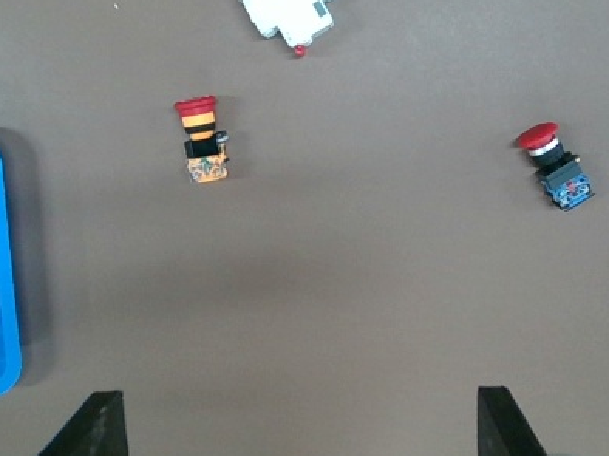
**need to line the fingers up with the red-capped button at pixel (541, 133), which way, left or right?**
Right, judging by the image.

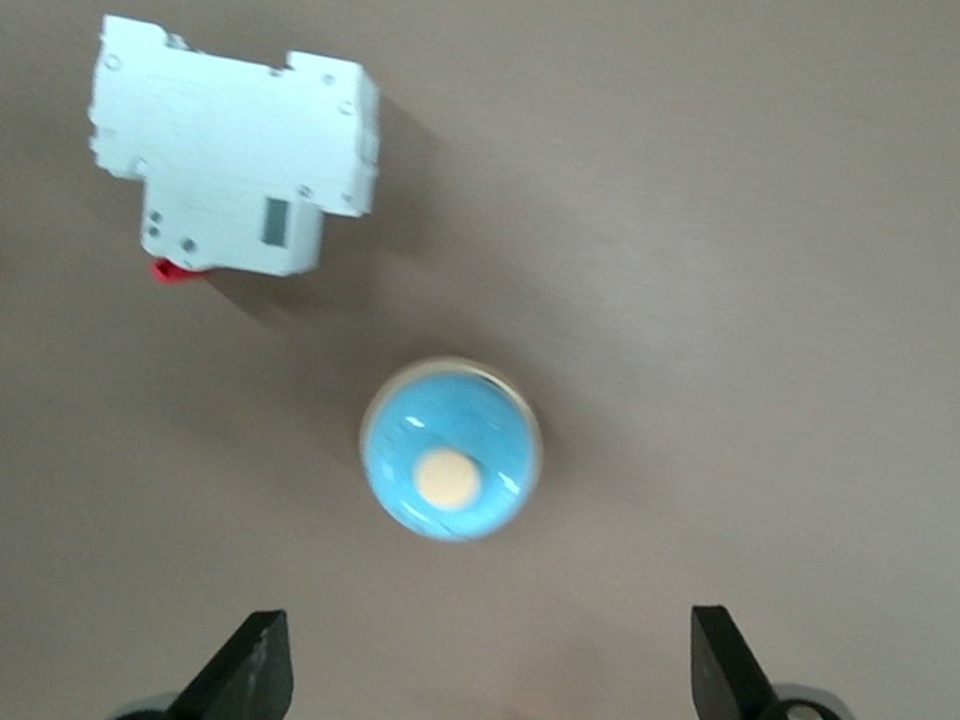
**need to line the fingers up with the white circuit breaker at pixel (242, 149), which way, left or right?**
Left, judging by the image.

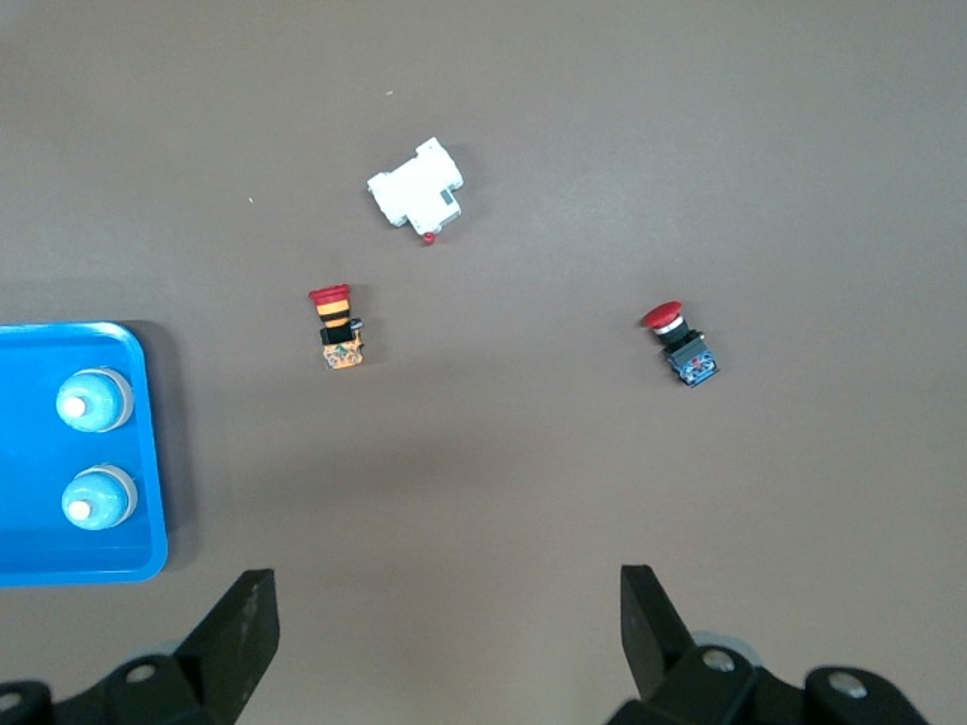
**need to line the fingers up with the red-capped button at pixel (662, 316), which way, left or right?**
Right, judging by the image.

